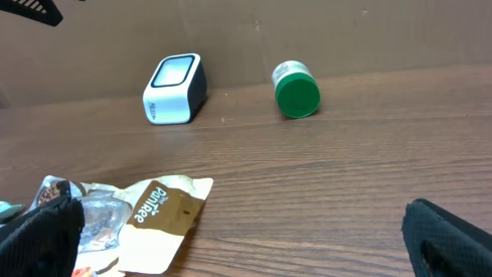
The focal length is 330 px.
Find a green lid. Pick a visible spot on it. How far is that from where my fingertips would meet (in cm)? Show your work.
Where the fingertips would meet: at (248, 214), depth ≈ 9.5 cm
Green lid: at (296, 91), depth ≈ 48.4 cm
Ahead = object depth − fingertip depth = 48.4 − 9.5 = 38.9 cm
Right of the fingertips ≈ 6.9 cm
Down from the fingertips ≈ -4.0 cm
Total distance = √(ahead² + right² + down²) = √(38.9² + 6.9² + (-4.0)²) = 39.7 cm
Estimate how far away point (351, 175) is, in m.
0.368
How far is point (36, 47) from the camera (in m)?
0.801
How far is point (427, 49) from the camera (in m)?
0.555
